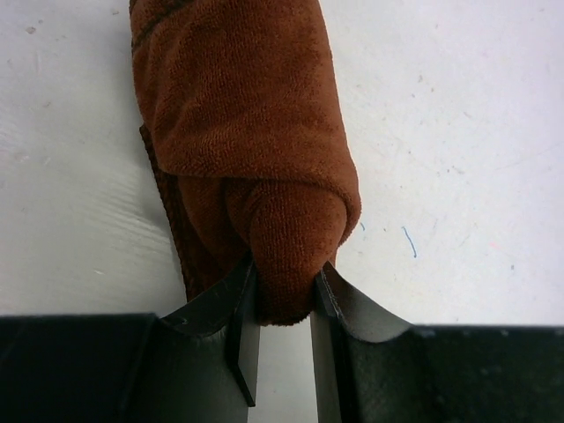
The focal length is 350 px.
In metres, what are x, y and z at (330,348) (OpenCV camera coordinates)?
(0.009, 0.029, 0.078)

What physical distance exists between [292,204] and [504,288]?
0.293 meters

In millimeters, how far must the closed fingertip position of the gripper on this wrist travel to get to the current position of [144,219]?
67

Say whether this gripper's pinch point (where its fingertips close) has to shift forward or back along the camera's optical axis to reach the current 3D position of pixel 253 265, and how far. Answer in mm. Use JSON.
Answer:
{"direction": "back", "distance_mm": 27}

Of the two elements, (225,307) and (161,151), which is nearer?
(225,307)

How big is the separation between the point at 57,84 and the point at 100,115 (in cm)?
2.0

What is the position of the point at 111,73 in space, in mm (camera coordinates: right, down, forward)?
(-82, -67, 159)

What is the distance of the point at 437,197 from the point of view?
0.282m

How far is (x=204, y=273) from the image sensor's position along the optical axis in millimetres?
147

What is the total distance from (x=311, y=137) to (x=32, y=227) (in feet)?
0.374

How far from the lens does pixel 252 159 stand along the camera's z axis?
0.382ft

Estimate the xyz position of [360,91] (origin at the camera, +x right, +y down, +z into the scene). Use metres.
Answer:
(0.052, -0.091, 0.251)

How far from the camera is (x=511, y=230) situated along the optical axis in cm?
34.2

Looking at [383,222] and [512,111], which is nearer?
[383,222]

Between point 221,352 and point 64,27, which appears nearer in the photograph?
point 221,352

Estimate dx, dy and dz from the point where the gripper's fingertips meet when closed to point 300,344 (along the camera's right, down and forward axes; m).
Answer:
(0.007, 0.053, 0.043)

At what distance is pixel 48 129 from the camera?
0.468ft

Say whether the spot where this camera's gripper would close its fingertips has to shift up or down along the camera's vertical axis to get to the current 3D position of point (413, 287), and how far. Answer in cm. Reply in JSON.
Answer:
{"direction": "down", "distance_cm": 3.3}

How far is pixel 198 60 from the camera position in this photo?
126 mm

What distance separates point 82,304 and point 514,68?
1.606 feet

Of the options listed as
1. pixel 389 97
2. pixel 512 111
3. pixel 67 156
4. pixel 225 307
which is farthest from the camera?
pixel 512 111

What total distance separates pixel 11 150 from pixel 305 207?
0.390 ft

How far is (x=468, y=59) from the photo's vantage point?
1.140ft

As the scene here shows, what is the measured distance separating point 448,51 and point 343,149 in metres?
0.278

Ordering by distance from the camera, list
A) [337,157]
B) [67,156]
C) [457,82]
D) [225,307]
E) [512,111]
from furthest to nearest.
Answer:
[512,111] > [457,82] > [67,156] > [337,157] > [225,307]

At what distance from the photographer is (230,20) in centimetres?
12.3

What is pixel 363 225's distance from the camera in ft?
0.762
